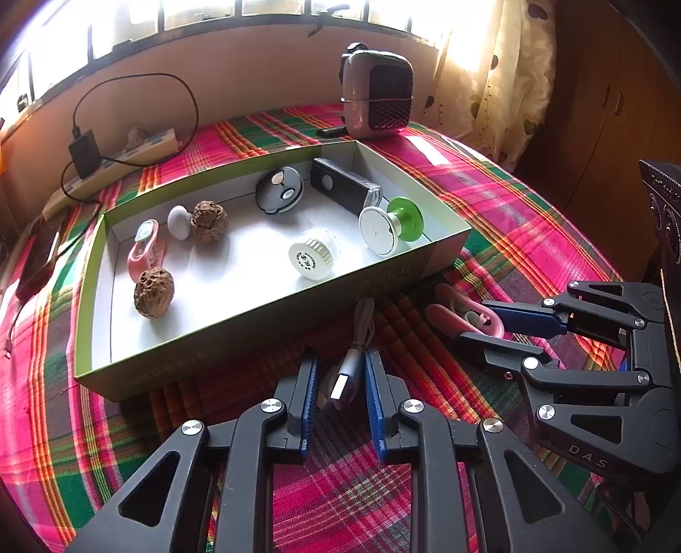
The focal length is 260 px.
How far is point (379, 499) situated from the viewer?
0.09 meters

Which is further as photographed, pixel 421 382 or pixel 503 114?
pixel 503 114

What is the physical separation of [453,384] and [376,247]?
9.9 centimetres

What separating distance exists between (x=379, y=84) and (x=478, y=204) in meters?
0.20

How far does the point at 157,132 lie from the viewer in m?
0.33

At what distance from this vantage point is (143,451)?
0.09 metres

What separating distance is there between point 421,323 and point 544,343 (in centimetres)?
9.9

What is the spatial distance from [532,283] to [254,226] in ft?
0.76

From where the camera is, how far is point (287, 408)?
79 mm

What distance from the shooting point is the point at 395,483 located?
9.3cm

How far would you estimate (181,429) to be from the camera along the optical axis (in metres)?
0.06

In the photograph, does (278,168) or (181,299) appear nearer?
(181,299)

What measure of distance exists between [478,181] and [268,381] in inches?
12.86

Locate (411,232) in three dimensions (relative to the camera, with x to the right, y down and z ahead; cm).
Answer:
(4.9, -3.9, 17.3)

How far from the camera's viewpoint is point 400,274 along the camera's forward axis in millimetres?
143

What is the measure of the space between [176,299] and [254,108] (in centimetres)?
45.4

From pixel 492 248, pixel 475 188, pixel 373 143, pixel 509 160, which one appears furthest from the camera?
pixel 509 160

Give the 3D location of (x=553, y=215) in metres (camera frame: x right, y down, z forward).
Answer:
(0.298, -0.104, 0.266)

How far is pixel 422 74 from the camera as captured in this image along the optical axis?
0.51 meters

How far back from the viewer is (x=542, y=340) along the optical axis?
5.65 inches

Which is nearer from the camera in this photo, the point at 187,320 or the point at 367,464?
the point at 367,464

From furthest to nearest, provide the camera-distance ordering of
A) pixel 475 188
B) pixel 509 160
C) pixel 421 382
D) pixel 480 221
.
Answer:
1. pixel 509 160
2. pixel 475 188
3. pixel 480 221
4. pixel 421 382

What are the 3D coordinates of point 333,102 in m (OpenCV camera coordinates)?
(-0.016, -0.418, 0.479)
